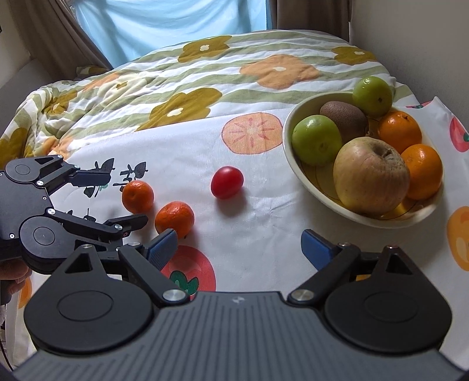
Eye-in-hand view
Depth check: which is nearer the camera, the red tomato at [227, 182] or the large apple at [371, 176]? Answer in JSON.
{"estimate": "large apple"}
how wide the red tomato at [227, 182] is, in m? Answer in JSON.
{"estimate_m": 0.03}
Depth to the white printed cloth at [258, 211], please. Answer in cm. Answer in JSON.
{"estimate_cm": 21}
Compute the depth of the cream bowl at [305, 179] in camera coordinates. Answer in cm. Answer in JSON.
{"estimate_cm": 19}
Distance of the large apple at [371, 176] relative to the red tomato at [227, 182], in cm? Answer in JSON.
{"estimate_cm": 13}
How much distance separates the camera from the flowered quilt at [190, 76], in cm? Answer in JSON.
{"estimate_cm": 79}
